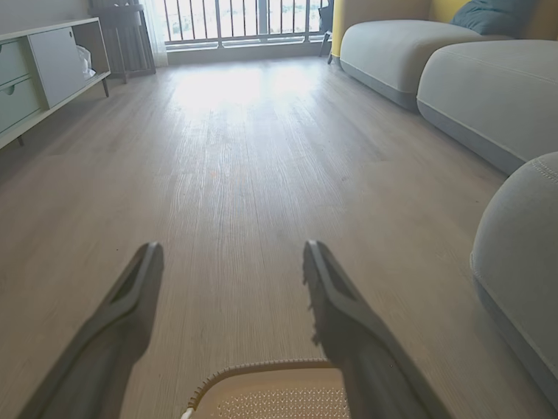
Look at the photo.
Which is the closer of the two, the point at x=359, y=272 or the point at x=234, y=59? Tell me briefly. The point at x=359, y=272 is closest.
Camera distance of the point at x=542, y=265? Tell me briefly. Roughly 54.0 cm from the viewpoint.
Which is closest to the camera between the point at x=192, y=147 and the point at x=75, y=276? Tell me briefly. Pretty sure it's the point at x=75, y=276.
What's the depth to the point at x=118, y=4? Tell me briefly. Its depth is about 272.2 cm.
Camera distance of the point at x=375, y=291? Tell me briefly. Its depth is about 79.6 cm.
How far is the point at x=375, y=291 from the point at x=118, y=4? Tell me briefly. They're about 301.7 cm apart.
